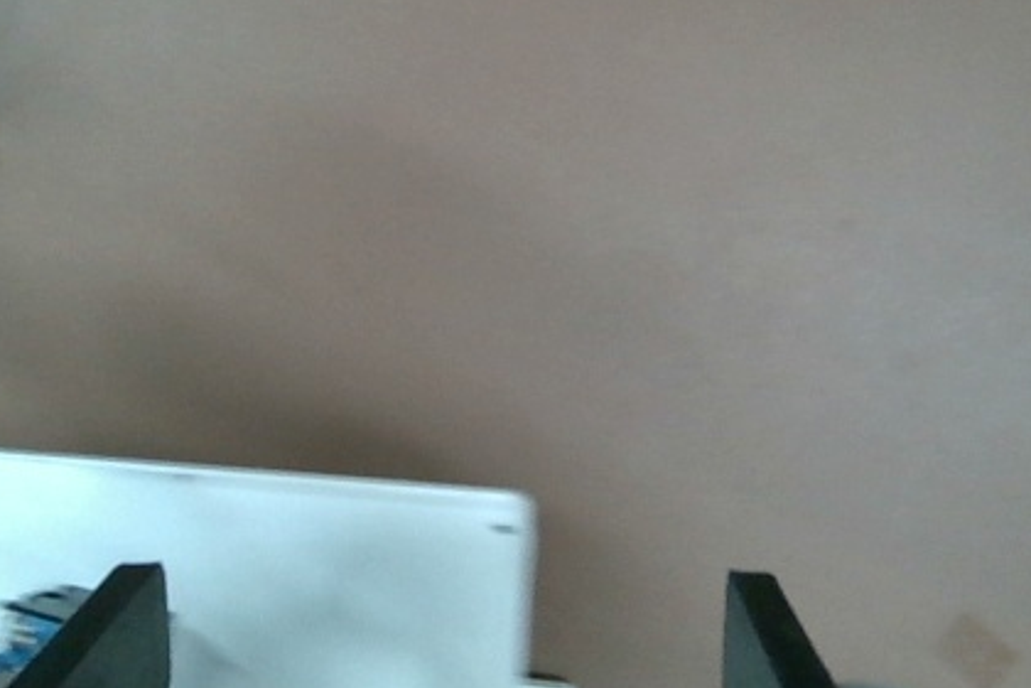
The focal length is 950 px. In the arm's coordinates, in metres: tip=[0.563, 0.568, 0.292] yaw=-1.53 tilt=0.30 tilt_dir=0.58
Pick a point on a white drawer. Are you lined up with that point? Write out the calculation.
White drawer: at (268, 613)
Going straight down, the gripper lands at: (524, 518)
Error right in the image ≈ -0.071 m
Error up in the image ≈ -0.025 m
Image right, in the arm's axes = (cos(yaw), sin(yaw)) = (cos(-1.53), sin(-1.53)) = (0.041, -0.999)
Image up, in the arm's axes = (-sin(yaw), cos(yaw)) = (0.999, 0.041)
Move = error right × image right + error up × image up = -0.071 × (0.041, -0.999) + (-0.025) × (0.999, 0.041) = (-0.028, 0.070) m
New position = tip + move = (0.563, 0.568) + (-0.028, 0.070) = (0.535, 0.638) m
Distance to move = √((-0.028)² + 0.070²) = 0.075 m
Lined up (within 0.02 m)? 0.075 ≥ 0.02, so no
